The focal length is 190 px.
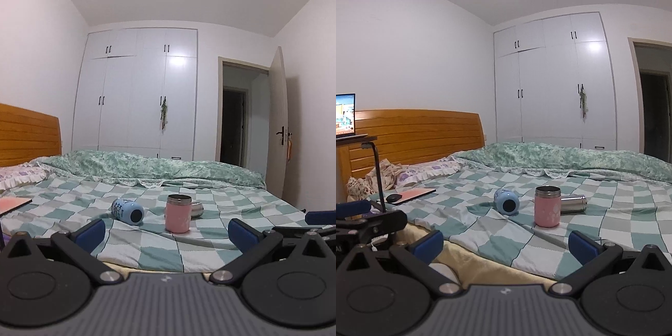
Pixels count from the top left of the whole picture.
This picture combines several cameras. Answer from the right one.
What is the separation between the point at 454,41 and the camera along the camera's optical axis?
2.067 m

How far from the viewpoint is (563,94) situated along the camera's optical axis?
2.300m

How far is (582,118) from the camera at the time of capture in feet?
7.309

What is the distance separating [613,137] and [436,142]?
2.012 m

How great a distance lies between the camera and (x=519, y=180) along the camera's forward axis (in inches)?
45.88

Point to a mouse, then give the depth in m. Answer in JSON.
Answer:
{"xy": [393, 198], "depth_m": 0.797}

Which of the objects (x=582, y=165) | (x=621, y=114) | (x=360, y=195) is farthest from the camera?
(x=621, y=114)

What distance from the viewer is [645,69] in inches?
96.78

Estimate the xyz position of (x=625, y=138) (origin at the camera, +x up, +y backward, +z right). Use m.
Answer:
(0.383, -1.960, 1.435)

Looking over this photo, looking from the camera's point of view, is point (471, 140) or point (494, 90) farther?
point (494, 90)

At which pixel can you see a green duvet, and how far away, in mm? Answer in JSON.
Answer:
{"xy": [570, 158], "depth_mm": 1288}

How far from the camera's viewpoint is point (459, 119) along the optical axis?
2200 mm

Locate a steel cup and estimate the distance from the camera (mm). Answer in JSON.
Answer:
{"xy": [574, 203], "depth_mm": 639}

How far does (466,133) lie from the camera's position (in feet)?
7.511

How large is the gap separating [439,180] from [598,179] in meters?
1.028

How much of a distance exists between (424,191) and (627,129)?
86.58 inches

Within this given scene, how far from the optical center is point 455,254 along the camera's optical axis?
432 millimetres

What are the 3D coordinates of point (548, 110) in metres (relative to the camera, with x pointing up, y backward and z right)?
(0.774, -2.450, 0.583)

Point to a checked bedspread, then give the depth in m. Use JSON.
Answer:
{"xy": [622, 220], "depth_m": 0.538}

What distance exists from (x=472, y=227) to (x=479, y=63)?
260.3 cm
